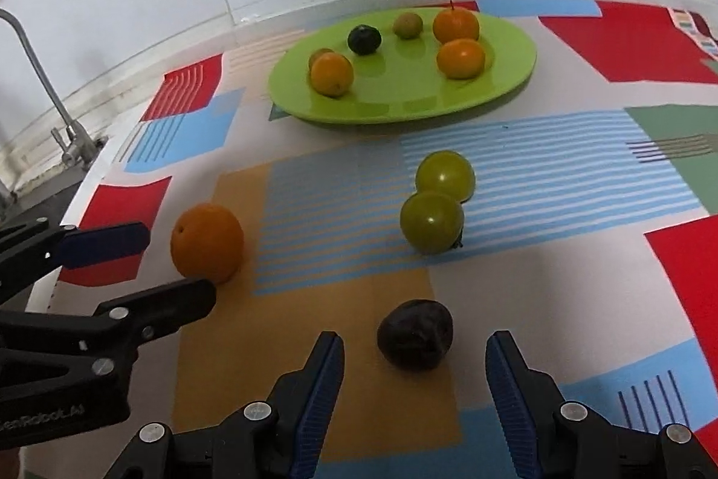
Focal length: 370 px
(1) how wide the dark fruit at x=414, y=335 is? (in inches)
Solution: Around 1.1 inches, I'd say.
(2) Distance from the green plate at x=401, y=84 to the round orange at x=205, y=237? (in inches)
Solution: Looks like 7.2 inches.
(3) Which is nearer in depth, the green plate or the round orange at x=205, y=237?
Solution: It's the round orange.
